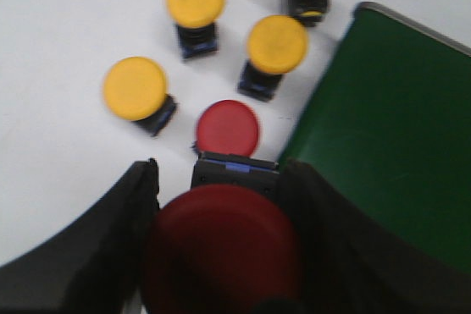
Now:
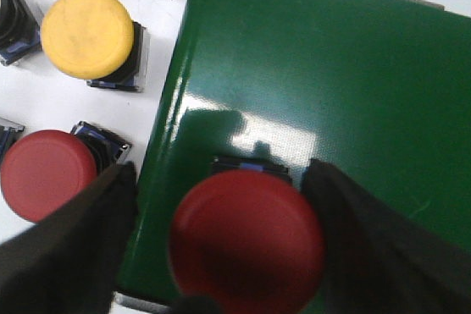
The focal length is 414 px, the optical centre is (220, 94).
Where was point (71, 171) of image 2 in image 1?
[250, 131]
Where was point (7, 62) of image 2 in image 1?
[186, 56]
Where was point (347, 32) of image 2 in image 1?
[458, 86]
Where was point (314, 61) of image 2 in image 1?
[431, 100]
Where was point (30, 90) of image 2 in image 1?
[189, 82]
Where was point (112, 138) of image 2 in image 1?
hidden
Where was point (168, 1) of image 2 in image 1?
hidden
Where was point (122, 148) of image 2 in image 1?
hidden
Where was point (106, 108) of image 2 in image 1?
hidden
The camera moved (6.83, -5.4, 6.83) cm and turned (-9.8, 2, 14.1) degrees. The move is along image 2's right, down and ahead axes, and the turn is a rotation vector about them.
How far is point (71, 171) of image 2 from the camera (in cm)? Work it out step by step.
In image 1: (250, 131)
Lens distortion: small
Without the rotation = (250, 131) rotated by (9.8, -2, -14.1) degrees = (235, 54)
Parallax in x = 235 - 71 = 164 px
Pixels from centre = 235 - 220 = 15 px
Depth = (focal length * move right - pixels from centre * move ahead) / parallax = (414 * 6.83 - 15 * 6.83) / 164 = (2827.62 - 102.45) / 164 = 2725.17 / 164 = 16.6 cm
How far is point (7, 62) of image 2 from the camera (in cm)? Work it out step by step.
In image 1: (186, 56)
Lens distortion: small
Without the rotation = (186, 56) rotated by (9.8, -2, -14.1) degrees = (153, -5)
Parallax in x = 153 - 7 = 146 px
Pixels from centre = 153 - 220 = -67 px
Depth = (focal length * move right - pixels from centre * move ahead) / parallax = (414 * 6.83 - (-67) * 6.83) / 146 = (2827.62 - (-457.61)) / 146 = 3285.23 / 146 = 22.5 cm
